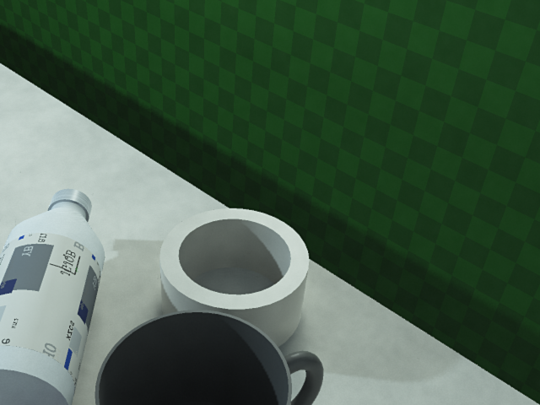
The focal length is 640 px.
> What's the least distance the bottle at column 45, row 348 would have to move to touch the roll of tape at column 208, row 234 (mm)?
40 millimetres.
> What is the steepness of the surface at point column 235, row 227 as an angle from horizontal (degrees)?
90°.
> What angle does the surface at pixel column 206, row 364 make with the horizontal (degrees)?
90°.
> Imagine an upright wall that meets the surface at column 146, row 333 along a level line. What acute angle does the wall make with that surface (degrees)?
0°.
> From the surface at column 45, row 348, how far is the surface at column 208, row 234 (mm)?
152 millimetres.
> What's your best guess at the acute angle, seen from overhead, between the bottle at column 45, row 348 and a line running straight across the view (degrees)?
87°.
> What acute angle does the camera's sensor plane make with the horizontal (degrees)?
53°.
